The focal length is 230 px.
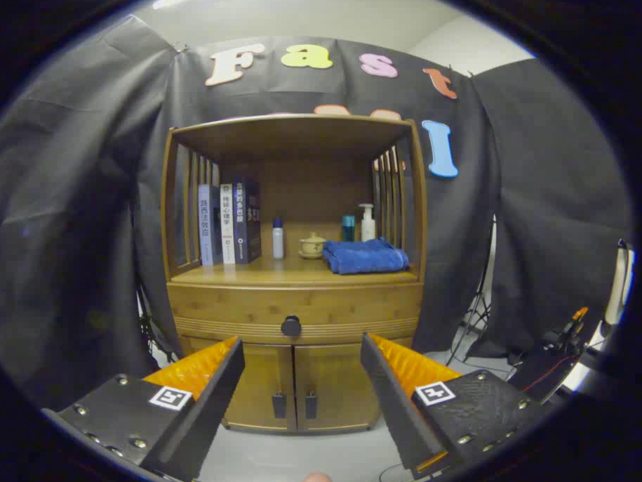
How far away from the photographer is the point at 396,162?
614 mm

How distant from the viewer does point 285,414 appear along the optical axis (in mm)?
445

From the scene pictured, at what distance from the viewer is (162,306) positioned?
2.247 feet

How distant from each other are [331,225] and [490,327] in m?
1.175

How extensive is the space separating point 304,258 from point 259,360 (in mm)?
364

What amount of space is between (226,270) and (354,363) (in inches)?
15.27

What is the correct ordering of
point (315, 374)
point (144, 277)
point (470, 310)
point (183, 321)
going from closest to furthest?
point (183, 321), point (315, 374), point (144, 277), point (470, 310)

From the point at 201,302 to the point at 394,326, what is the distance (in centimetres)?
40.1

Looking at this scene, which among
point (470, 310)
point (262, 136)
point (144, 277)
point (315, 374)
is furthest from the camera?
point (470, 310)

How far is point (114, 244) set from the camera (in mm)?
537

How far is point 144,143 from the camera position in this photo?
0.617 meters

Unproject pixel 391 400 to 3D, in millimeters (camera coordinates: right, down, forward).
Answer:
(34, 80, 75)

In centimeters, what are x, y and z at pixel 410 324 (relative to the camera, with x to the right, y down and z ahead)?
(19.6, 20.3, 44.0)

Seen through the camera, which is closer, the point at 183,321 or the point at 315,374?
the point at 183,321

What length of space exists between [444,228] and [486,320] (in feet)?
2.836

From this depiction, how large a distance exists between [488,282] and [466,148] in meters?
0.873

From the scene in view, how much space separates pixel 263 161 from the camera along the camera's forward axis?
727 mm

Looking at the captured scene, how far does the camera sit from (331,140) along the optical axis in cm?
55.9

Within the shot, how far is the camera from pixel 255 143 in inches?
21.63

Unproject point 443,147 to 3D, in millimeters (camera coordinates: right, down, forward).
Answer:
(551, -480, 845)

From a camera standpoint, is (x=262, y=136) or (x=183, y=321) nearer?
(x=183, y=321)

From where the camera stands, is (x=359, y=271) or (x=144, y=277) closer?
(x=359, y=271)

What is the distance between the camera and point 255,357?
0.423 meters
